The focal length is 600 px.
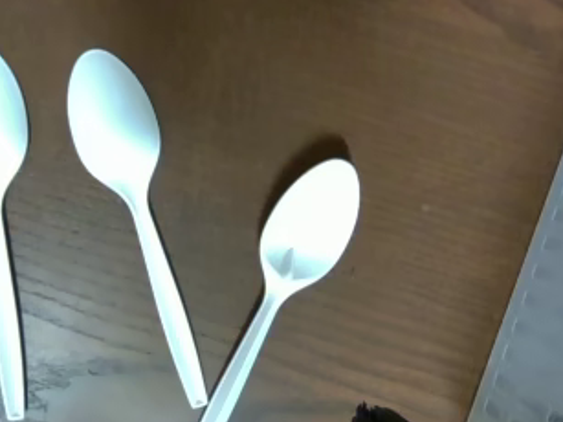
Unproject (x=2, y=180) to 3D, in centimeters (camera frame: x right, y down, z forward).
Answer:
(-12.1, -1.3, 24.2)

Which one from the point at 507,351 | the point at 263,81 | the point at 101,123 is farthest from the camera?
the point at 507,351

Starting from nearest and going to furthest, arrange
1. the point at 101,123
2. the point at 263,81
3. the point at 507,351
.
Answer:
the point at 101,123
the point at 263,81
the point at 507,351

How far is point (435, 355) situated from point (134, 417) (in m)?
0.148

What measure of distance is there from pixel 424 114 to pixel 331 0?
6.7 cm

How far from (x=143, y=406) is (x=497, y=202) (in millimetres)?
192

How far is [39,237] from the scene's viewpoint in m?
0.251

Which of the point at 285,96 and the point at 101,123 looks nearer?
the point at 101,123

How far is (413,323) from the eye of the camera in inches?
11.81

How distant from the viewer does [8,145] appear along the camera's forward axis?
241 millimetres

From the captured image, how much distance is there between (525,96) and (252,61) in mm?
129

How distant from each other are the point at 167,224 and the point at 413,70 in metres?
0.131

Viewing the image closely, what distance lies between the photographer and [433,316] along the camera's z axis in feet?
0.991

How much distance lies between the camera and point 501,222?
305 mm

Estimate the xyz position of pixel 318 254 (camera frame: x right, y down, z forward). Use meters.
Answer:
(0.015, 0.019, 0.274)

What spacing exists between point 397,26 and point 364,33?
15 mm

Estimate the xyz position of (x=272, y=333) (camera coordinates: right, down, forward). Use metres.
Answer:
(-0.005, 0.057, 0.283)

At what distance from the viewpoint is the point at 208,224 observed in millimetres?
270

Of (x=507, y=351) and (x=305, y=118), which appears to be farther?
(x=507, y=351)

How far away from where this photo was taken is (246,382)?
28.3 cm

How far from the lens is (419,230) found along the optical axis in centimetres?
29.5

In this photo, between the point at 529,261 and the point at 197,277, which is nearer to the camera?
the point at 197,277

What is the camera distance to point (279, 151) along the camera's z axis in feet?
0.900
